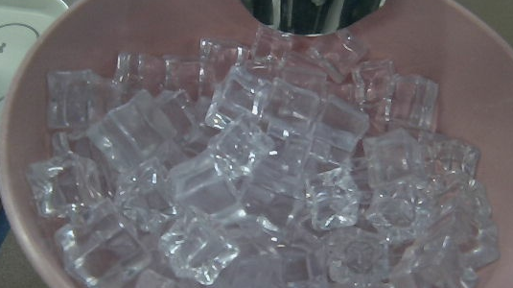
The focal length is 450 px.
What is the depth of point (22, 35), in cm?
31.1
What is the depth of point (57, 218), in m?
0.148
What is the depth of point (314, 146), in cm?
20.0
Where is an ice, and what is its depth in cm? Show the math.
Pixel: (104, 253)
Opposite edges: (75, 218), (124, 281)
Apparent span = √((124 - 75)² + (281 - 218)²) = 80 px
Actual span ≈ 2.8 cm
Depth = focal length · actual span / apparent span = 450 · 2.8 / 80 = 15.8 cm
